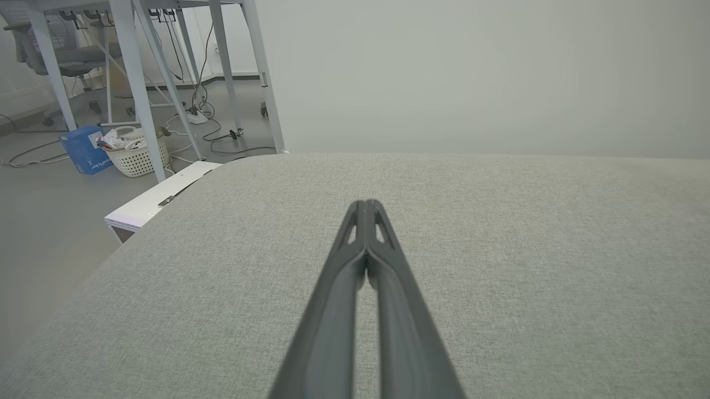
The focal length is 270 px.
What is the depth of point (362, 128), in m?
0.716
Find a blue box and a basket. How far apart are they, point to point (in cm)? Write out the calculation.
Blue box: pixel (90, 157), depth ≈ 130.6 cm
Basket: pixel (131, 158), depth ≈ 122.0 cm
Offset across the image ≈ 30.0 cm
Depth offset = 130.6 - 122.0 = 8.6 cm
Straight-line distance = sqrt(offset across the image^2 + depth offset^2) = sqrt(30.0^2 + 8.6^2) = 31.2 cm
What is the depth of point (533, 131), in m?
0.638
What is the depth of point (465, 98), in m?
0.625
